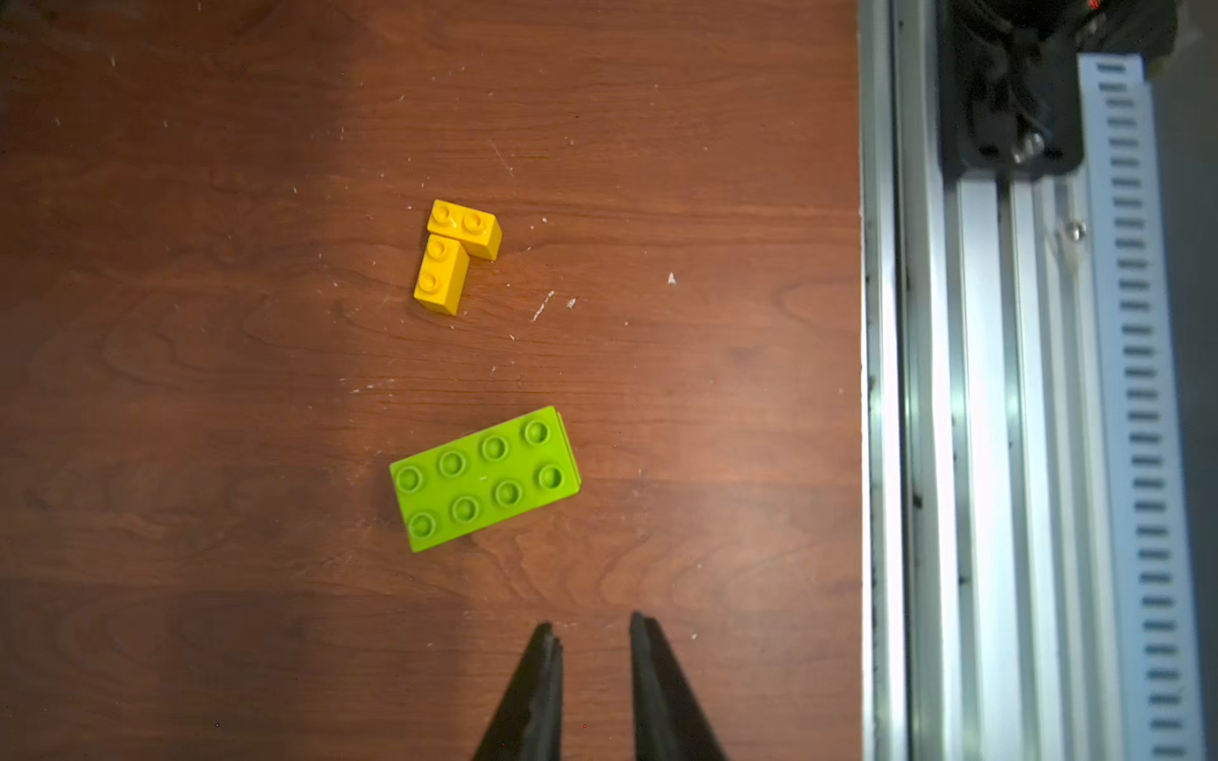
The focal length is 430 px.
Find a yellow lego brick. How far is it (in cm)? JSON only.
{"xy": [471, 226], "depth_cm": 21.6}
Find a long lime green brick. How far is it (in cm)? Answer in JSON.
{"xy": [501, 471], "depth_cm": 17.4}
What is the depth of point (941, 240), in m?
0.236
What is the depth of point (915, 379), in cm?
23.2
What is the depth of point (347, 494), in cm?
22.2
